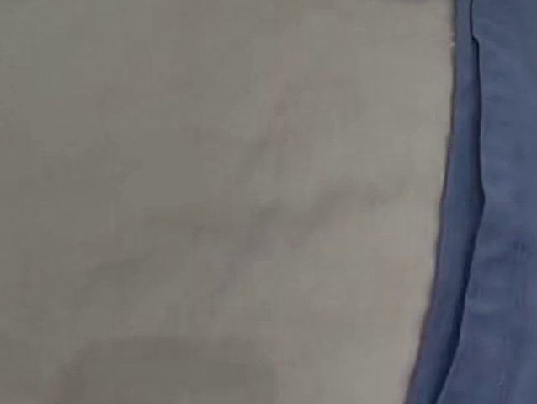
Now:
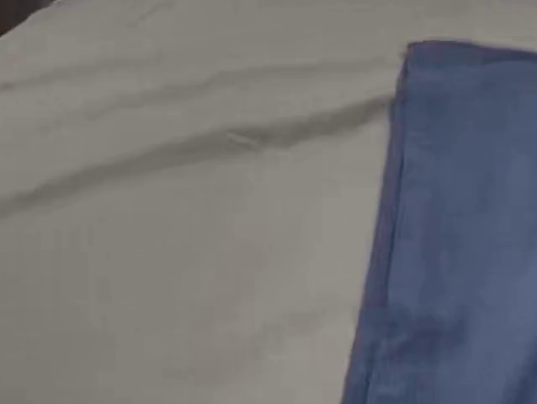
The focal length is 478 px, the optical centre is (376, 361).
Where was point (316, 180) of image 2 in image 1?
[380, 37]
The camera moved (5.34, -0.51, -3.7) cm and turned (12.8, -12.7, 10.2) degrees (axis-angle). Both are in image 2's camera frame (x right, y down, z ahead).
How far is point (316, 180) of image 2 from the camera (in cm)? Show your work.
In image 1: (380, 37)
Lens distortion: too large to triangulate
Depth ≈ 23.6 cm
